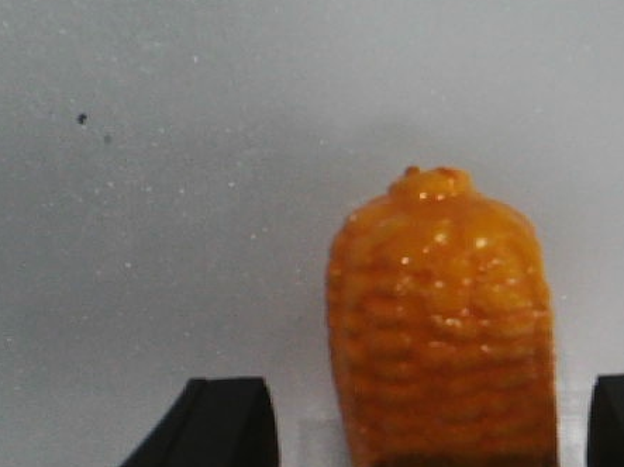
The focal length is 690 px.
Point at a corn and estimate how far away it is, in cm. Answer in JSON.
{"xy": [440, 312], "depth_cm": 11.8}
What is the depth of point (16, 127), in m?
0.147
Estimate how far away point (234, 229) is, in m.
0.154
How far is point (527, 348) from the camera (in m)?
0.121
